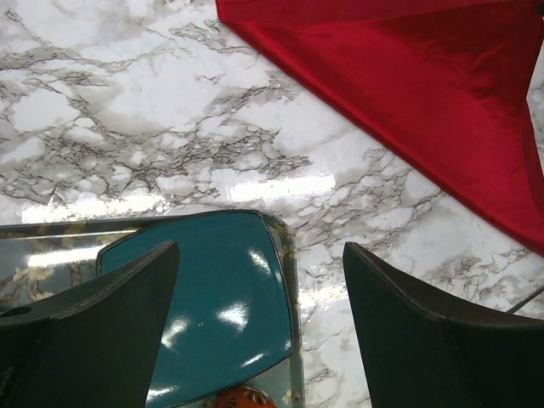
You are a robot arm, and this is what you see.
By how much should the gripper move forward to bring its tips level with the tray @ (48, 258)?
0.087 meters
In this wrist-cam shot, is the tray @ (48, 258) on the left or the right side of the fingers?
left
